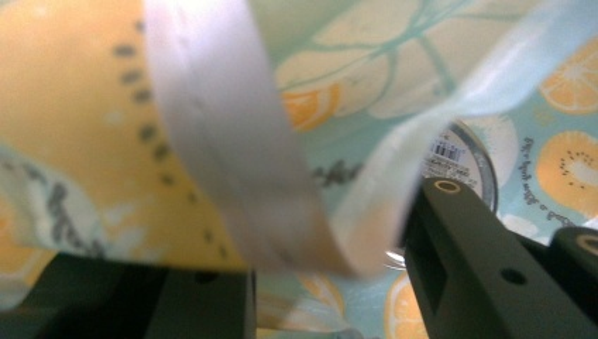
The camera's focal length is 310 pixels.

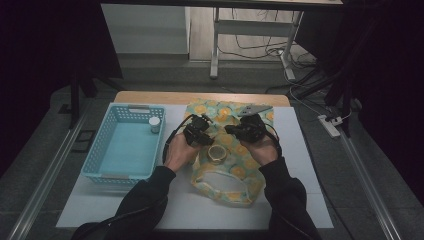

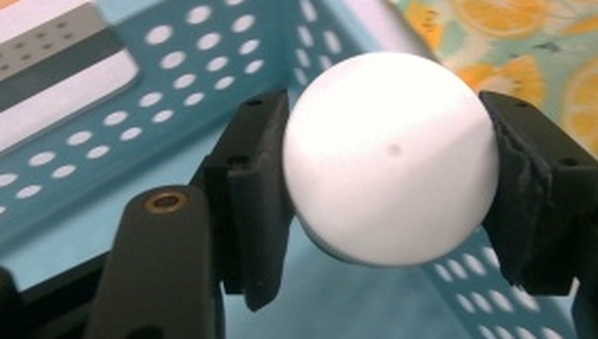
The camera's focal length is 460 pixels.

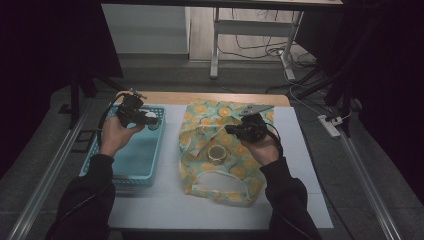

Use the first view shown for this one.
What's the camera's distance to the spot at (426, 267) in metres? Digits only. 0.070
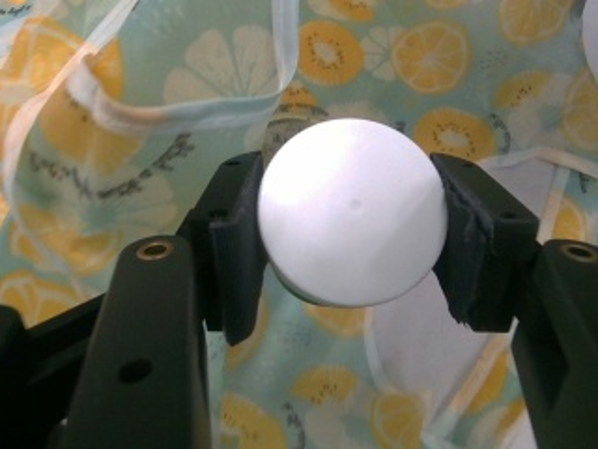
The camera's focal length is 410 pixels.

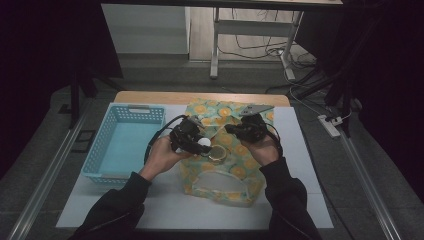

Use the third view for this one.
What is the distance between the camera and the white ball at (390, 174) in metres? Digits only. 0.077
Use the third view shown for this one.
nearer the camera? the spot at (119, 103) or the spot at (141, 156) spot at (119, 103)
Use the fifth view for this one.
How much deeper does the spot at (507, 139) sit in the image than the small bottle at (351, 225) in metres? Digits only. 0.156
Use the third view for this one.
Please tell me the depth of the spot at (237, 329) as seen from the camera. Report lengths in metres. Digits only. 0.197
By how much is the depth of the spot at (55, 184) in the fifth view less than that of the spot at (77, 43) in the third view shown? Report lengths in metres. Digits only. 0.031
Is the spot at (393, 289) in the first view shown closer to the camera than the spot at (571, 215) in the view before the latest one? yes
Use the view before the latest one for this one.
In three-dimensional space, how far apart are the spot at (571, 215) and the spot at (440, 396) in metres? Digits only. 0.128
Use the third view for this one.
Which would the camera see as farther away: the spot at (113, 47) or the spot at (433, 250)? spot at (113, 47)
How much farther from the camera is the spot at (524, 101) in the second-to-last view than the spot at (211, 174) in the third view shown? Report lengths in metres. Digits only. 0.150
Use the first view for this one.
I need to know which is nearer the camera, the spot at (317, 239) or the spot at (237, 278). spot at (237, 278)
